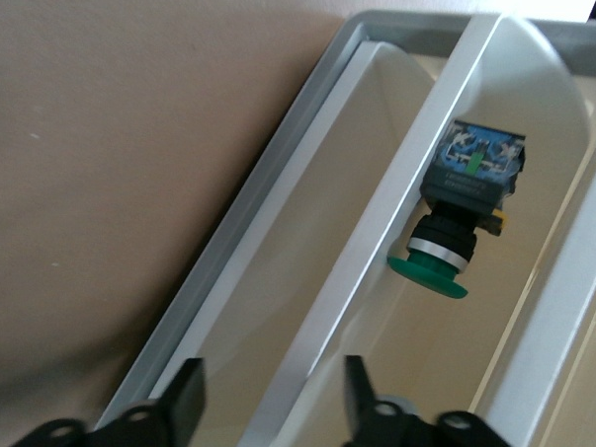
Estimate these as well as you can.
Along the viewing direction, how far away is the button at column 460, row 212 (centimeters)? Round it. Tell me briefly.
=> 15 centimetres.
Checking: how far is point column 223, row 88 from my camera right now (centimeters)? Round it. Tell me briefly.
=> Looks like 17 centimetres.
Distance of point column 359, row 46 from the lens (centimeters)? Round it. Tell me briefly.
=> Approximately 21 centimetres.
